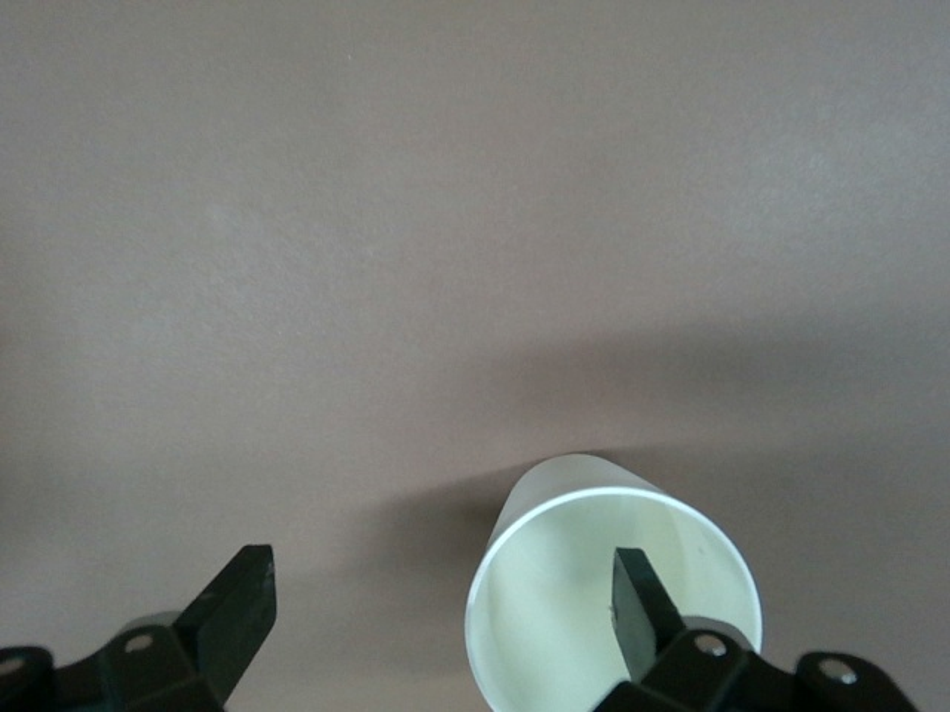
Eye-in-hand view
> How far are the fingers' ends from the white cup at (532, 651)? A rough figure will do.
5 centimetres.
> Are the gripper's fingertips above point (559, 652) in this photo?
Yes.
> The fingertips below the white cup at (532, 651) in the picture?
No.
